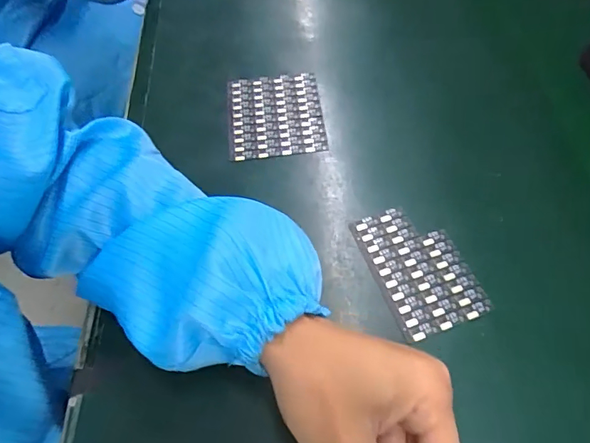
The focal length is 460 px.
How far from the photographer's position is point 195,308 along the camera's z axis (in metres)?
0.217

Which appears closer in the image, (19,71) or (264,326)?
(264,326)

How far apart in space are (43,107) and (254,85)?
0.656ft

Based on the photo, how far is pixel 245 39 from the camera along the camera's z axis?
0.482m

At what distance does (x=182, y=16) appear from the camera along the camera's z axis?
0.523 metres

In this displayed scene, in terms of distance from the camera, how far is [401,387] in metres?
0.201

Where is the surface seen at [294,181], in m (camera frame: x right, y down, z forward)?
(0.000, -0.032, 0.372)

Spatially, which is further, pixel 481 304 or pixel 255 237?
pixel 481 304

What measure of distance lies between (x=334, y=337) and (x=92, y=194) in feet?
0.541

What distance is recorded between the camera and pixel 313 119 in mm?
402

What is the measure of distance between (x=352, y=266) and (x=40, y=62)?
0.784 ft

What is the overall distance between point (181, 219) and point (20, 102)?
0.119 meters

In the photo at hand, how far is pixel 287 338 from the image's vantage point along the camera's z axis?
0.710 feet

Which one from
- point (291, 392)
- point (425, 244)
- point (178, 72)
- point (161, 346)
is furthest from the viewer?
point (178, 72)

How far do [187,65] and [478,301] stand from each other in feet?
1.144

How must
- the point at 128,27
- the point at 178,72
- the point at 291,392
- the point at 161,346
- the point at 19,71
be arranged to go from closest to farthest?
the point at 291,392
the point at 161,346
the point at 19,71
the point at 178,72
the point at 128,27

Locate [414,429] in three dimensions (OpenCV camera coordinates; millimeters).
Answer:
(54, 95, 206)

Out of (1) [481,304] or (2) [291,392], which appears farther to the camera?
(1) [481,304]

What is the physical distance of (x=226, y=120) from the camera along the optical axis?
412mm

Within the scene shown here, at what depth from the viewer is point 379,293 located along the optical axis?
0.314 metres

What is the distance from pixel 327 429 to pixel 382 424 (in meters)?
0.027

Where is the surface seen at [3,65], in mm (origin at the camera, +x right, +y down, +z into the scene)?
(-176, -94, 287)

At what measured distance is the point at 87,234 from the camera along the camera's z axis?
27.6 cm
